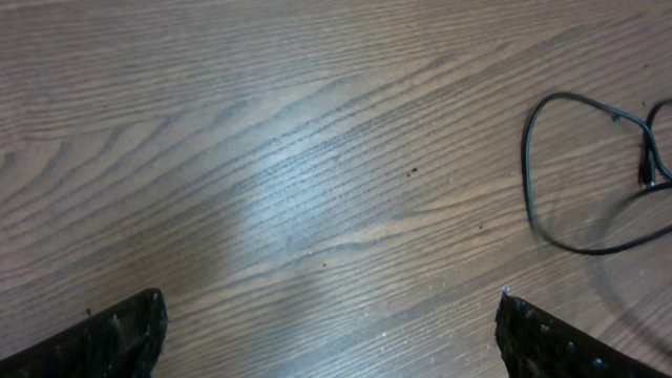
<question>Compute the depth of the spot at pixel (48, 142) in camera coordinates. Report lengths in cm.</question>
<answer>21.7 centimetres</answer>
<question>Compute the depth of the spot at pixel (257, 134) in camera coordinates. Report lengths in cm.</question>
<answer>25.3 centimetres</answer>
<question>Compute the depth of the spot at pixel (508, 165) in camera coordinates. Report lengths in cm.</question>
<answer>31.2 centimetres</answer>
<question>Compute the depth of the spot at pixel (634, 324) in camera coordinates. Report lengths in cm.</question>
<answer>33.7 centimetres</answer>
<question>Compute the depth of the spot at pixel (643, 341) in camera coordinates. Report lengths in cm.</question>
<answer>33.8 centimetres</answer>
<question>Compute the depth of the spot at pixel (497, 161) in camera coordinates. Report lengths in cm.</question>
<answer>30.9 centimetres</answer>
